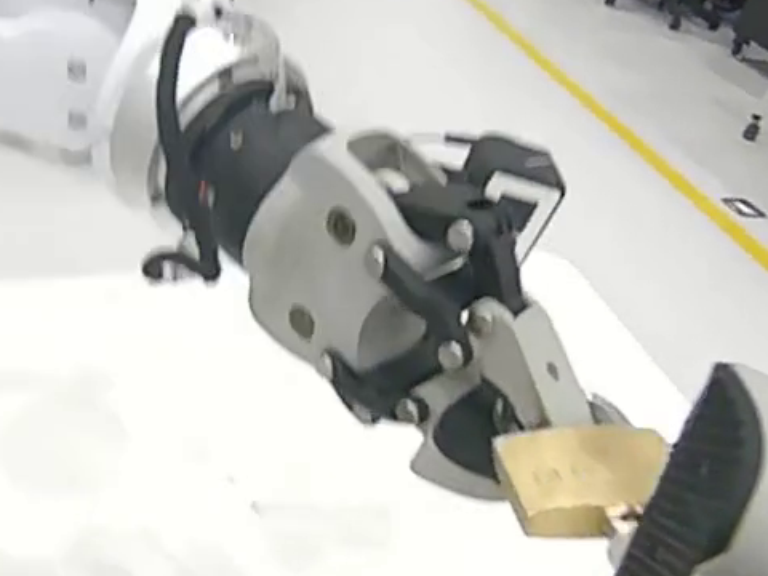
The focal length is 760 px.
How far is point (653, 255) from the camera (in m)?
2.106
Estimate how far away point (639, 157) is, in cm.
254.8
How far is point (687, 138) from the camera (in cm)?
272.8
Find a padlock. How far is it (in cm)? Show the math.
Position in the image: (580, 480)
Opposite edges: (581, 426), (581, 538)
Size in pixels = 538 − 426 = 112 px
True size ≈ 3.0 cm
Depth = focal length × true size / size in pixels = 760 × 3.0 / 112 = 20.4 cm
